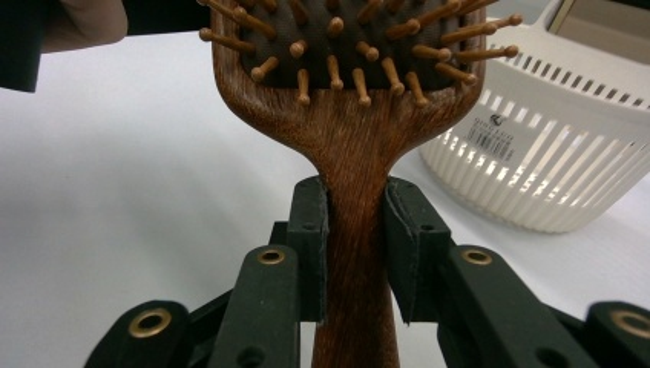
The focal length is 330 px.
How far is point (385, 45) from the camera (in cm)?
8.5
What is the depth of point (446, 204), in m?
0.246
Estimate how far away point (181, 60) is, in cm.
36.7
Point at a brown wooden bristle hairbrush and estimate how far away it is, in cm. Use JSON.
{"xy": [348, 75], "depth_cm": 8.6}
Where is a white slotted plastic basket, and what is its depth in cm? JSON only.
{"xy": [543, 157], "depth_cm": 19.8}
